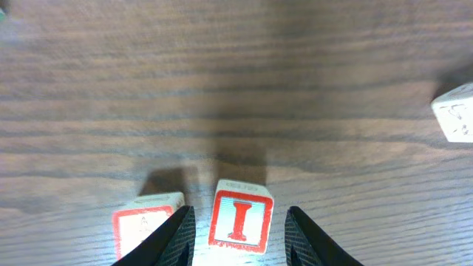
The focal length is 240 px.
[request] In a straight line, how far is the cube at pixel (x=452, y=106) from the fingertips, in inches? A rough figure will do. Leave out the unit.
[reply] 6
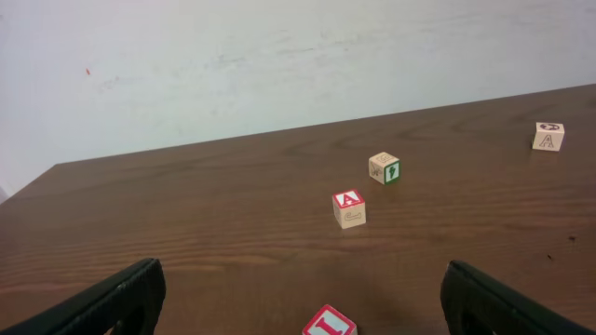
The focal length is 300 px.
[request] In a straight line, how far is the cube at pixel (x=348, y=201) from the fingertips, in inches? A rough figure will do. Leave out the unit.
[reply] 10
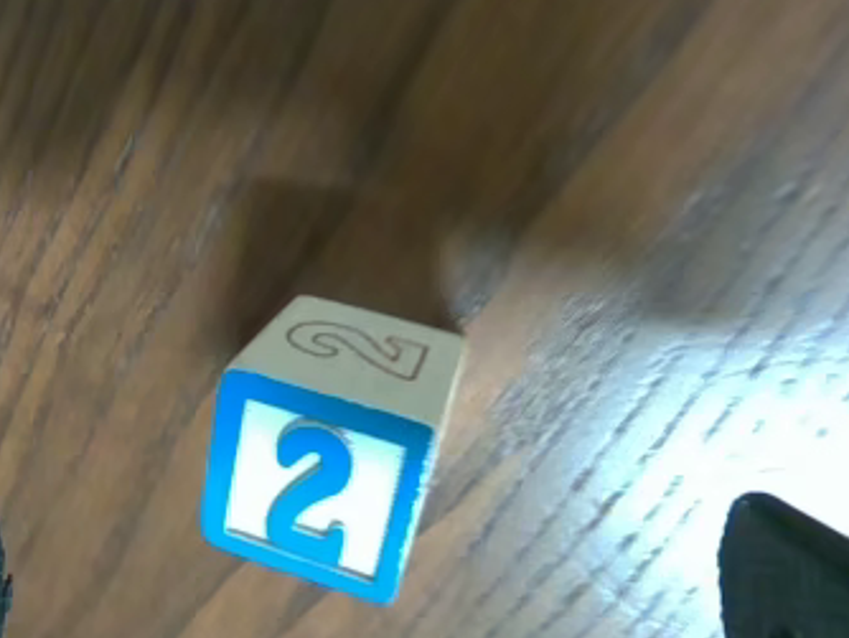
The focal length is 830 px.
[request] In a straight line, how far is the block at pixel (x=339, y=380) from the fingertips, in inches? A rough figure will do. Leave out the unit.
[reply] 1
